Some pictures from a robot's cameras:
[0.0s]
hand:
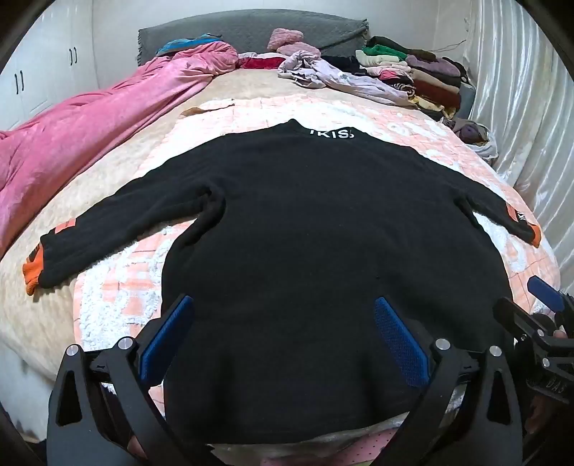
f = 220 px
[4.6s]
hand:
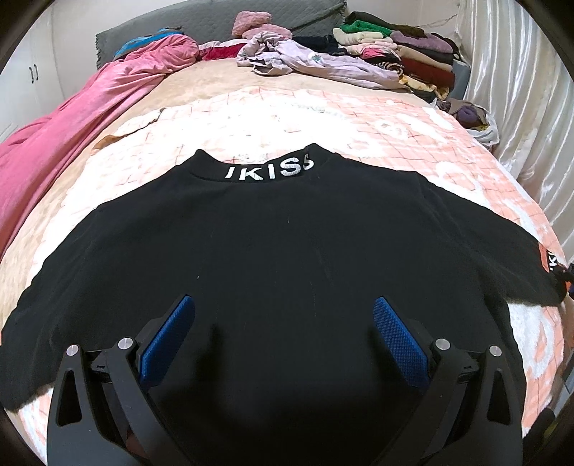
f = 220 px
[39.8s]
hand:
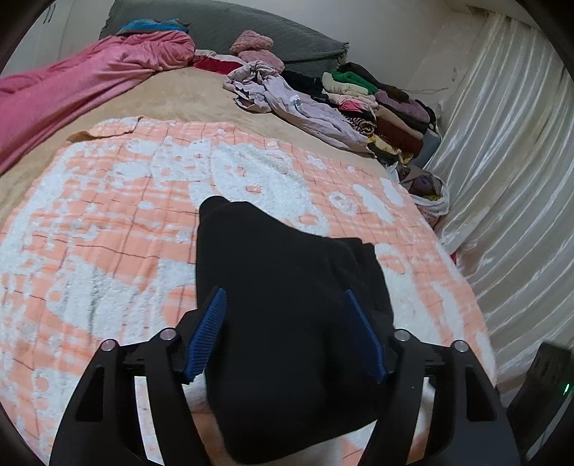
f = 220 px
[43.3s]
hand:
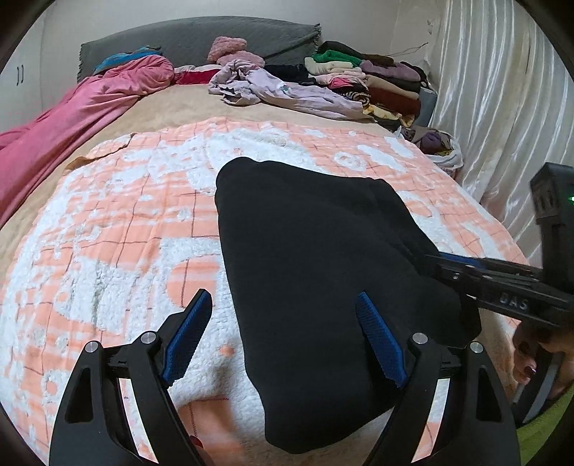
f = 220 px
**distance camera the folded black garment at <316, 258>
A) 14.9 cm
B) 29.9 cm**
A

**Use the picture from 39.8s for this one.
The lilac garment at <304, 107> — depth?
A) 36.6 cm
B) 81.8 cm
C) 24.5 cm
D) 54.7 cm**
B

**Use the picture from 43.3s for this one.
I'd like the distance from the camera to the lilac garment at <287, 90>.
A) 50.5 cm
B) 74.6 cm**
B

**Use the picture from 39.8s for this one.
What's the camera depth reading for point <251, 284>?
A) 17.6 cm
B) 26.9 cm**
A

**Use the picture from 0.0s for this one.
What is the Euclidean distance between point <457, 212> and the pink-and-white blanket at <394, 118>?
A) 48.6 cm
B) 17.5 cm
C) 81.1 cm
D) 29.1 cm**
A

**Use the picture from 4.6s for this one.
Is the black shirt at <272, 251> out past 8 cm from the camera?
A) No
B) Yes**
B

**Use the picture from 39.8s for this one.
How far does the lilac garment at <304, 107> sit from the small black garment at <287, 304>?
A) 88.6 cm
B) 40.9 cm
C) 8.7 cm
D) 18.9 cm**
A

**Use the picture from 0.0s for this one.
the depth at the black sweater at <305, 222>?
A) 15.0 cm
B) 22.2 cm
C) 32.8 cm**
B

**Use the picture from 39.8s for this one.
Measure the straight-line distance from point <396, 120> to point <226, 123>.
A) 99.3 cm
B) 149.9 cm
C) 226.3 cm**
B

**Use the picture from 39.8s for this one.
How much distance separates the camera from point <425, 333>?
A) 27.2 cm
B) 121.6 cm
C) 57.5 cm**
A

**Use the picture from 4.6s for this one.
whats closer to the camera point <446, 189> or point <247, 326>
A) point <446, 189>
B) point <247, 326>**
B

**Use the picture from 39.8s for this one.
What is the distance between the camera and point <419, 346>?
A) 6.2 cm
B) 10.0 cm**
A

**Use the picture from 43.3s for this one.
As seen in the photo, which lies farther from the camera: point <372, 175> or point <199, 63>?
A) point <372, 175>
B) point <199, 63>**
B

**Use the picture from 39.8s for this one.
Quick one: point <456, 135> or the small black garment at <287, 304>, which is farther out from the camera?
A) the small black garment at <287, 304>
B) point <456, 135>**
B

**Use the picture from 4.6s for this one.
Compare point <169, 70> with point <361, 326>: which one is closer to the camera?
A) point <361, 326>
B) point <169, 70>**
A

